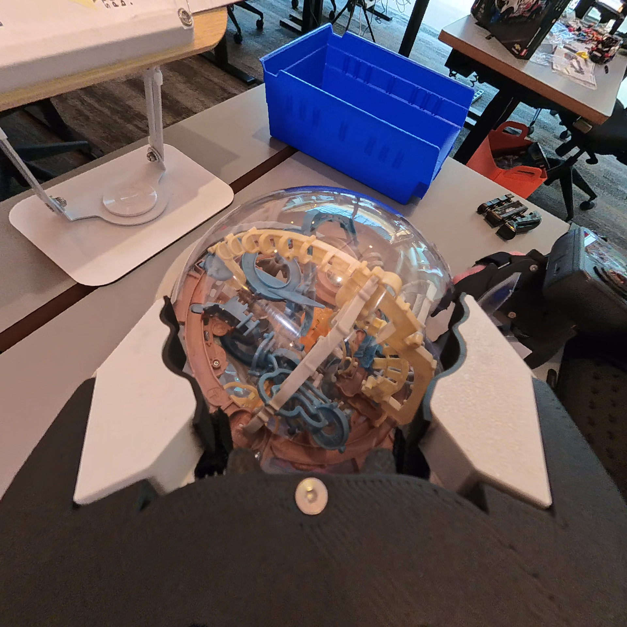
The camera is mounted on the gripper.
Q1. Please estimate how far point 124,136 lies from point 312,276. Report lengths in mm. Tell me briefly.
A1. Roughly 1994mm in a straight line.

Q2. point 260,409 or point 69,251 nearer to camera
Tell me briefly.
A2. Point 260,409.

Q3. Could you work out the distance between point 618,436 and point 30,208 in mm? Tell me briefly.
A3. Around 729mm.

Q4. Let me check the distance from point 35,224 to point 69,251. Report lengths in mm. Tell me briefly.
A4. I'd say 60mm.

